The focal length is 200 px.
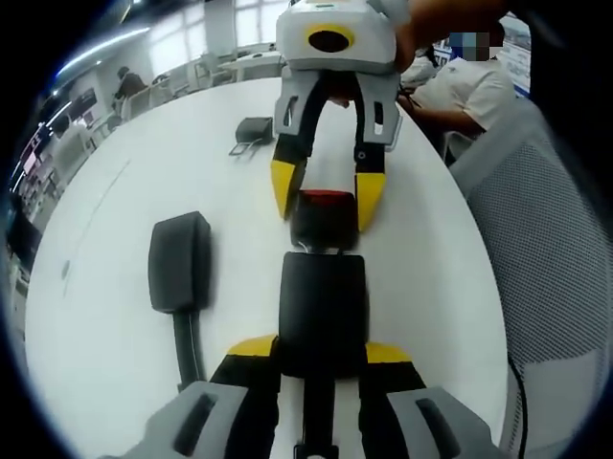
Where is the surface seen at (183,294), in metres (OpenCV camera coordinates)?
(-0.092, 0.033, 0.118)

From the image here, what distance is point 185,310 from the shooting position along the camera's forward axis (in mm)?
120

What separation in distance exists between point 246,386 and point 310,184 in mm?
185

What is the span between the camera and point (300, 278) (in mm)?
113

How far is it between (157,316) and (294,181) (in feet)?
0.539

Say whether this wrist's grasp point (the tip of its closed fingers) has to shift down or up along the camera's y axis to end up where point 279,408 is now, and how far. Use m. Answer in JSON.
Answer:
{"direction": "down", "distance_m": 0.046}

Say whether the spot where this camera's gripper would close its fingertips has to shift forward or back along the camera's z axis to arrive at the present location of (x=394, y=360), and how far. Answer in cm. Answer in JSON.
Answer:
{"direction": "back", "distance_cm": 3.4}

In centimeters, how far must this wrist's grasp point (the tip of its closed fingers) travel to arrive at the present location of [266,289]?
5.6

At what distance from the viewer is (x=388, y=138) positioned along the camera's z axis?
0.131 m

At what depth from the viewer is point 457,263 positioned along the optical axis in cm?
16.0

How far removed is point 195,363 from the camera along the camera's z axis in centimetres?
10.8

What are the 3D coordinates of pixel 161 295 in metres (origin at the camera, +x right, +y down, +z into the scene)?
(-0.114, 0.035, 0.115)

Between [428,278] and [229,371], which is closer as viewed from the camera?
[229,371]

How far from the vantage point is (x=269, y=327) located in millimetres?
130

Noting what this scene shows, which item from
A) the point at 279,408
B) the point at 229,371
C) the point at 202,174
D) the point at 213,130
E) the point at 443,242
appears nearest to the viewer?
the point at 229,371

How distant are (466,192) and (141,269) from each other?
0.395 metres

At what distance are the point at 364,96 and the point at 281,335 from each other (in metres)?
0.173

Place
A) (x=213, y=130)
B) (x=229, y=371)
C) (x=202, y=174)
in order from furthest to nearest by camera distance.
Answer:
(x=213, y=130) > (x=202, y=174) > (x=229, y=371)

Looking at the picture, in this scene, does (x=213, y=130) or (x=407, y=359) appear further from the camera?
(x=213, y=130)

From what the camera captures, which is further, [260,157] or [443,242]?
[260,157]

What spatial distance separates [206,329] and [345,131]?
30.2 centimetres

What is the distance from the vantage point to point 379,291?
0.478 feet

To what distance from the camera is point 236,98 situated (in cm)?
37.9

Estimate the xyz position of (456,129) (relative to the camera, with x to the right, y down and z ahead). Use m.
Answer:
(0.527, -0.442, 0.534)

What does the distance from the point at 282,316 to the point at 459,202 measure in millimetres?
239

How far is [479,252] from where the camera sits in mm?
167

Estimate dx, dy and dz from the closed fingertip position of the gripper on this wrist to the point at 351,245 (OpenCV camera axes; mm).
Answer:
(25, -60, 45)
